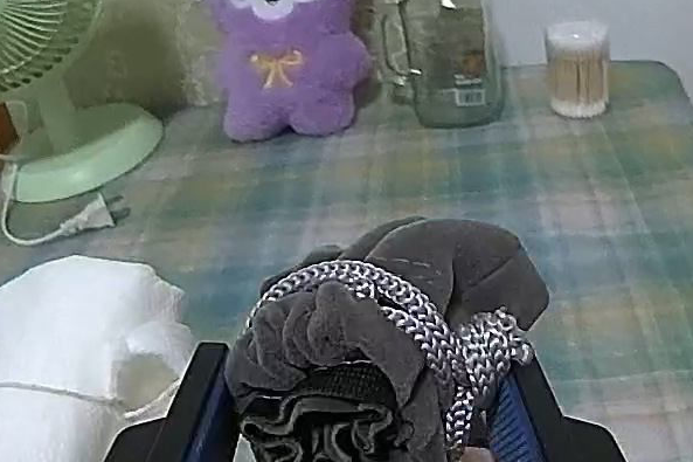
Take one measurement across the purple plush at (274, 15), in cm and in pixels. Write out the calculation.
True size ≈ 12.6 cm
Edge pixels: (215, 24), (354, 4)
Size in the image = sqrt((354 - 215)^2 + (24 - 4)^2) = 140 px
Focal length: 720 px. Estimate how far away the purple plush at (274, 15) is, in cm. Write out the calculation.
Depth = focal length * true size / size in the image = 720 * 12.6 / 140 = 64.8 cm
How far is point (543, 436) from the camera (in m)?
0.092
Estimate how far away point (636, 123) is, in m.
0.570
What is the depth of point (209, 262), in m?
0.496
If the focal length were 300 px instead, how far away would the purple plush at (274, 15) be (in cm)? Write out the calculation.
Depth = focal length * true size / size in the image = 300 * 12.6 / 140 = 27.0 cm
